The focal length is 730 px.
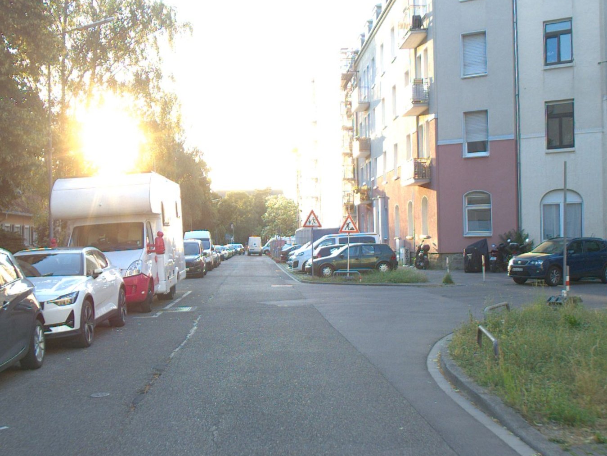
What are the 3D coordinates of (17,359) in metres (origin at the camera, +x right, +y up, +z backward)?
(-3.26, -1.43, -8.14)

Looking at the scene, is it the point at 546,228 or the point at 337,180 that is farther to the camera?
the point at 337,180

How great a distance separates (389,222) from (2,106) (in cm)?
2932

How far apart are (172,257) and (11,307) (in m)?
11.4

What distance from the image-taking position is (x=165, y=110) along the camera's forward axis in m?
30.6

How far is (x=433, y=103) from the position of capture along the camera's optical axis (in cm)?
3510

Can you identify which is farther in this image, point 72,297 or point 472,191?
point 472,191

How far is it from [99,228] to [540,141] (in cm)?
2257

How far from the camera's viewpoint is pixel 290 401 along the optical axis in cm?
722

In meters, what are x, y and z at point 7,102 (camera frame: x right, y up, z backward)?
(-9.74, 3.94, -23.63)

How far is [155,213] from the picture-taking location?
1674 centimetres

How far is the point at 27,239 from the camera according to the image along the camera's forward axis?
4774 centimetres

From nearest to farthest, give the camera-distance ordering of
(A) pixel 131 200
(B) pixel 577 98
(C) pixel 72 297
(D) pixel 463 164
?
(C) pixel 72 297, (A) pixel 131 200, (B) pixel 577 98, (D) pixel 463 164

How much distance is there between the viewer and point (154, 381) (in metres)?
8.39

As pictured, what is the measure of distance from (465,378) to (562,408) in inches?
68.8

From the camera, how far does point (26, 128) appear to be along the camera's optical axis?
73.5 feet

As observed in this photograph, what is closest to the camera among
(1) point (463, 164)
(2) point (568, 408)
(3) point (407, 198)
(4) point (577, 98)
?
(2) point (568, 408)

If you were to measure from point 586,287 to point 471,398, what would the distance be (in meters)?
18.1

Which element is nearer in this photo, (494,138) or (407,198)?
(494,138)

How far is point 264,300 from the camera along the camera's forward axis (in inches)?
781

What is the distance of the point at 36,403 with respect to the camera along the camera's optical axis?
727 centimetres

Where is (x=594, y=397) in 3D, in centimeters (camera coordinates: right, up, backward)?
(266, -148, -674)

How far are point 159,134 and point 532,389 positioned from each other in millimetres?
25725
